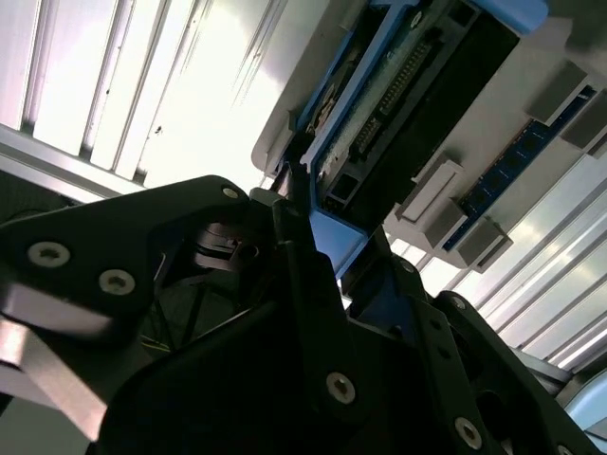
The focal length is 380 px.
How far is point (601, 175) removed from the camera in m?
0.287

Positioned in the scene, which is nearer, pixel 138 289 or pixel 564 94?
pixel 138 289

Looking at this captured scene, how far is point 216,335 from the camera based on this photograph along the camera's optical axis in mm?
72

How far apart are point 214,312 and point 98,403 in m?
1.372

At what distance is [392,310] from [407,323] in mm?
12

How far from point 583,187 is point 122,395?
0.347 meters

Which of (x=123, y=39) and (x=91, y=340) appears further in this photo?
(x=123, y=39)

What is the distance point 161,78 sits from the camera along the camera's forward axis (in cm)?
24.6

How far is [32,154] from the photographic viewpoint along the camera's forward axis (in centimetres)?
27.0

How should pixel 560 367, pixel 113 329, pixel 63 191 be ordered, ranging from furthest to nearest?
pixel 560 367 > pixel 63 191 > pixel 113 329

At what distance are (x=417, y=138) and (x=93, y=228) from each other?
83mm

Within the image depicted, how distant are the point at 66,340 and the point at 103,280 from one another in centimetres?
1.1

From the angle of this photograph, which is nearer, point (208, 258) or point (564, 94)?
point (208, 258)

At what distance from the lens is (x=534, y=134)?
0.809 feet

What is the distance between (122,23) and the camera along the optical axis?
0.228 meters

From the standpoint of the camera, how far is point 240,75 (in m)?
0.245

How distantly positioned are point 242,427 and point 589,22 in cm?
14.4

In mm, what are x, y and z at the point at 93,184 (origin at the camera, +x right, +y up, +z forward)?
(-159, 32, 285)

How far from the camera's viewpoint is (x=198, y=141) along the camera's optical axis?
0.882 feet

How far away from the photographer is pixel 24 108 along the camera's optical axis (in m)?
0.253

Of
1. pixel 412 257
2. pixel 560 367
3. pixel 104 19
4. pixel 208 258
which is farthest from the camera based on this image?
pixel 560 367

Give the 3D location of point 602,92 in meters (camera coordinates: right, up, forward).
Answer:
(0.200, 0.089, 0.247)

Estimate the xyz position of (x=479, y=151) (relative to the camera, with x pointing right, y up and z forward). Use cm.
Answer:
(12.6, 5.3, 26.6)
